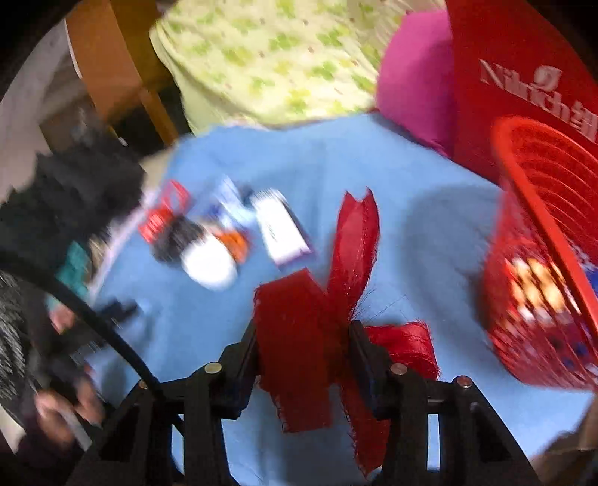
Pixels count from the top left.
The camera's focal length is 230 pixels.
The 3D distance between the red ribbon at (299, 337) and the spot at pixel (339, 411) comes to 10.0 centimetres.
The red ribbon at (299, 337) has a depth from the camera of 10.2 centimetres.
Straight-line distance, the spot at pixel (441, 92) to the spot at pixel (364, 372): 41.8 centimetres.
